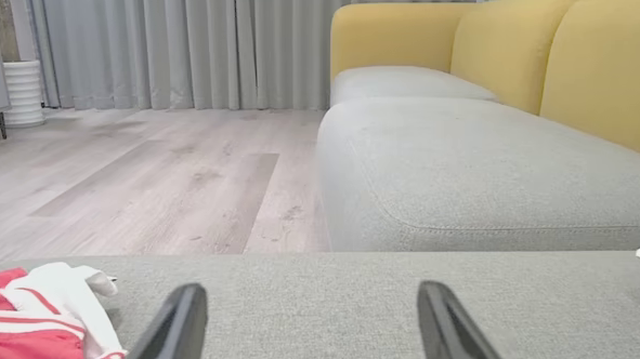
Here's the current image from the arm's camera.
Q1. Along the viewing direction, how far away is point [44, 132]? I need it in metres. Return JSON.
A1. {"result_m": 2.96}

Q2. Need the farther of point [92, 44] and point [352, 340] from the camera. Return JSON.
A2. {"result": "point [92, 44]"}

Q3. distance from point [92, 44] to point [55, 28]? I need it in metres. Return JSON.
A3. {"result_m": 0.26}

